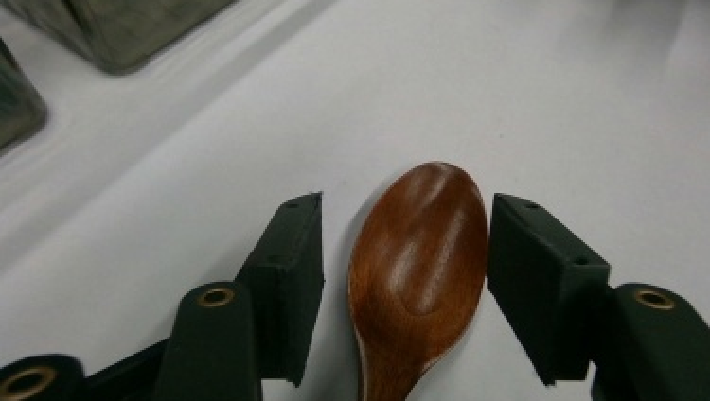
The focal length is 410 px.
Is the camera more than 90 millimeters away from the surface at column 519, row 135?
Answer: Yes.
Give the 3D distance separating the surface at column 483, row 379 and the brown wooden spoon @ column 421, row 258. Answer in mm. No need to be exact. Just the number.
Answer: 48
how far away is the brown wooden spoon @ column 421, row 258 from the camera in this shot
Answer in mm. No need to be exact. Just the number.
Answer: 109
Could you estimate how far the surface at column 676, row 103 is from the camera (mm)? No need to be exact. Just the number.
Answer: 202
